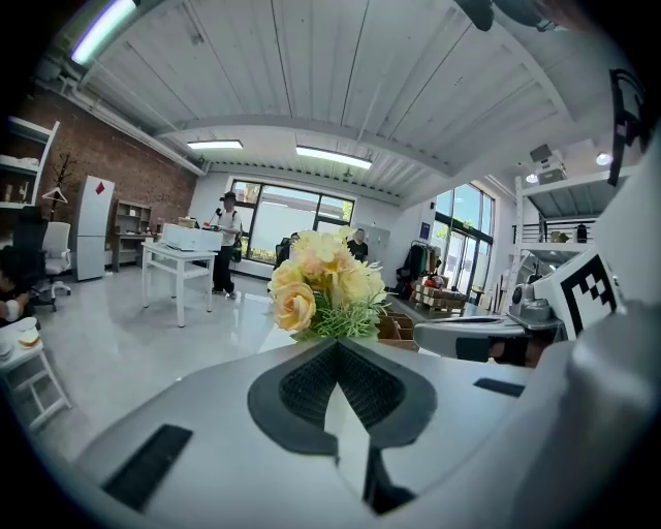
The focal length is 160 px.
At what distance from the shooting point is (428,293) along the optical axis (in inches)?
109.90

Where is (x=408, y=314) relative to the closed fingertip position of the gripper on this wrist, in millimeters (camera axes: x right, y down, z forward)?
(1386, 933, 2547)

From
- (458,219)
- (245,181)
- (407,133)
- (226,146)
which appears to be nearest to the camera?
(407,133)

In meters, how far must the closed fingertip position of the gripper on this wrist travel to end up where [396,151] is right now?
2.512

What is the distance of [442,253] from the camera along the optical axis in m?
4.195

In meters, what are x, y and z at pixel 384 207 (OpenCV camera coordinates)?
(1.319, -1.415, 3.791)

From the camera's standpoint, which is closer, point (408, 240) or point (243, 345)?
point (243, 345)

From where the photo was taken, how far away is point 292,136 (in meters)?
2.164

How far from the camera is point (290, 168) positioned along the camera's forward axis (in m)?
3.393

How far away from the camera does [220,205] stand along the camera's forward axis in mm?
3409

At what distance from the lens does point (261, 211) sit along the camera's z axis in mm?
3758

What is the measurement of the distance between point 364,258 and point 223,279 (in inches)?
102.30

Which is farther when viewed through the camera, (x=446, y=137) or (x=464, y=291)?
(x=464, y=291)

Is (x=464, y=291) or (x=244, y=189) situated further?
(x=464, y=291)

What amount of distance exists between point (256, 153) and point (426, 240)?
4.696 metres

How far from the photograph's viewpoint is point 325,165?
9.858ft

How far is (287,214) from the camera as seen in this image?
12.586 ft

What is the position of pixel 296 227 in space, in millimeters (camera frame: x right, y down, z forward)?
(-941, -875, 3881)

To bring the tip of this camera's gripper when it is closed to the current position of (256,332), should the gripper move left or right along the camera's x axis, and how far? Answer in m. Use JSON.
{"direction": "left", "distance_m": 0.875}

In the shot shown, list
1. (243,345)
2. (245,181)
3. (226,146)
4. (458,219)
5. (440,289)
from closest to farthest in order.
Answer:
1. (243,345)
2. (226,146)
3. (440,289)
4. (245,181)
5. (458,219)

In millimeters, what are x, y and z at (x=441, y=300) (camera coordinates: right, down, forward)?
(2138, 762, 2683)

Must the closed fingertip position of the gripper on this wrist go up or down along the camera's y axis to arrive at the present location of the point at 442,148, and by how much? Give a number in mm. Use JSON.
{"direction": "up", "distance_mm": 1657}

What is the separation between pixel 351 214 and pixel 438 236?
2.722 m

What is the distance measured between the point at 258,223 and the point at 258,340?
3183 millimetres

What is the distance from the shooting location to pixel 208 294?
1619 mm

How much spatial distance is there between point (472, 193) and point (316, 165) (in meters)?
5.443

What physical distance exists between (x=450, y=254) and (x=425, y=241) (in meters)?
1.326
